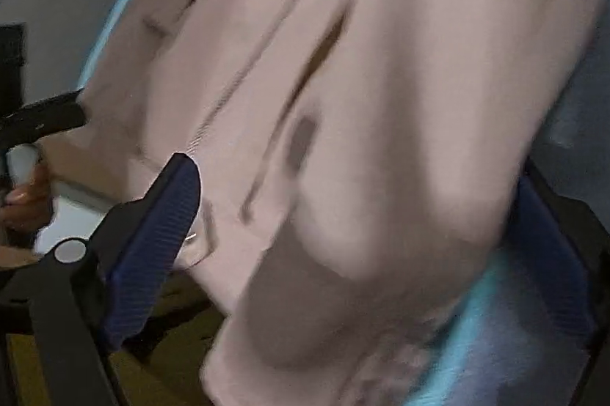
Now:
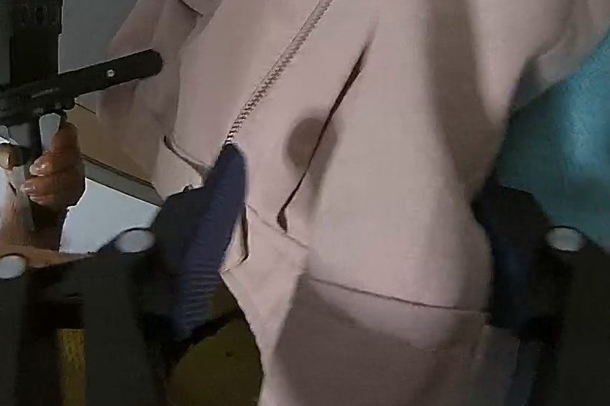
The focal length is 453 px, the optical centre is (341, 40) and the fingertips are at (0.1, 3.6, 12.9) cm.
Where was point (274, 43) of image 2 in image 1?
[231, 61]
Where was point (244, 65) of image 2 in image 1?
[204, 81]
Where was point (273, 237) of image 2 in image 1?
[237, 232]
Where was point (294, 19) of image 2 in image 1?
[250, 38]
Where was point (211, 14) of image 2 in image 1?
[177, 33]
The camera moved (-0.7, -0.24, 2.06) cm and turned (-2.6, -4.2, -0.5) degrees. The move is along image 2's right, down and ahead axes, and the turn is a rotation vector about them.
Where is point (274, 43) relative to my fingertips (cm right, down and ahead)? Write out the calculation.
Match in image 1: (231, 61)
Lens distortion: small
Corrected for the turn = (231, 61) rotated by (2.6, 4.2, 0.5) degrees = (266, 39)
Parallax in x = 266 - 274 = -8 px, too small to triangulate
Depth by eye ≈ 20.4 cm
Right of the camera = (x - centre x) · depth / focal length = (274 - 341) · 20.4 / 453 = -3.0 cm
Down from the camera = (y - centre y) · depth / focal length = (43 - 40) · 20.4 / 453 = 0.1 cm
Offset = (right, down, depth) - fingertips = (-3.0, 0.1, 20.4) - (0.1, 3.6, 12.9) = (-3.1, -3.5, 7.5) cm
Would the fingertips close on that exact spot? no
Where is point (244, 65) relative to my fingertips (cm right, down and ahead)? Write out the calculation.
Match in image 1: (204, 81)
Lens distortion: small
Corrected for the turn = (204, 81) rotated by (2.6, 4.2, 0.5) degrees = (240, 59)
Parallax in y = 59 - 65 = -6 px, too small to triangulate
Depth by eye ≈ 21.6 cm
Right of the camera = (x - centre x) · depth / focal length = (244 - 341) · 21.6 / 453 = -4.6 cm
Down from the camera = (y - centre y) · depth / focal length = (65 - 40) · 21.6 / 453 = 1.2 cm
Offset = (right, down, depth) - fingertips = (-4.6, 1.2, 21.6) - (0.1, 3.6, 12.9) = (-4.7, -2.4, 8.7) cm
Would the fingertips close on that exact spot? no
